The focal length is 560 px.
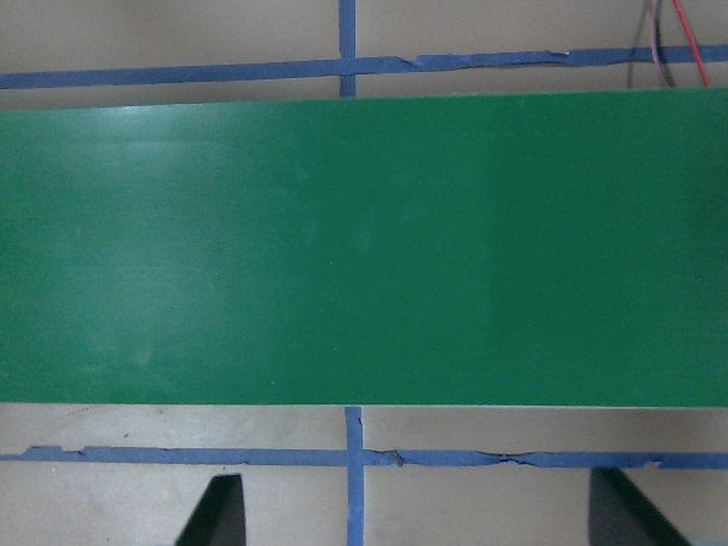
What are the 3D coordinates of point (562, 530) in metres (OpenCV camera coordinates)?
(0.122, 0.158, 0.342)

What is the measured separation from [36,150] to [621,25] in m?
0.334

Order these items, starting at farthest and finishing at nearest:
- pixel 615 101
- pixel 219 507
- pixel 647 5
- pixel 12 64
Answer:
pixel 12 64
pixel 647 5
pixel 615 101
pixel 219 507

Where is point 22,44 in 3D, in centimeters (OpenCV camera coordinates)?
(-21.9, -14.7, 36.6)

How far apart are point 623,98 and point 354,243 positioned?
0.145 metres

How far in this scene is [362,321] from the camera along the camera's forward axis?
28.0 centimetres

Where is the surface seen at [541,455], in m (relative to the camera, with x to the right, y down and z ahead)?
(0.108, 0.111, 0.342)

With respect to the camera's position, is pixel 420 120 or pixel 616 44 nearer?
pixel 420 120

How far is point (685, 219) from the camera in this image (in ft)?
0.875

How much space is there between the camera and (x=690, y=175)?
26.6cm

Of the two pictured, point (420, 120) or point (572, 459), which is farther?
point (572, 459)

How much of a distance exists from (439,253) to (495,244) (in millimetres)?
28

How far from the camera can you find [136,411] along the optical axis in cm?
36.6

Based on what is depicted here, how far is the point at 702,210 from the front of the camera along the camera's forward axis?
0.872 feet

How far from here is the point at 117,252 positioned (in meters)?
0.291

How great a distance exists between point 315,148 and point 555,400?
0.169 m

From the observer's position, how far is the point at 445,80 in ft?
1.123

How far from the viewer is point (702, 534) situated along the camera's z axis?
33.5cm

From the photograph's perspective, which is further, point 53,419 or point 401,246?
point 53,419

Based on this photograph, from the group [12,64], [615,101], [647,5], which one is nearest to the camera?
[615,101]

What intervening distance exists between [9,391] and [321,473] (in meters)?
0.181

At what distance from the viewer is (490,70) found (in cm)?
34.0

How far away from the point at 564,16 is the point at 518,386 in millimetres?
222
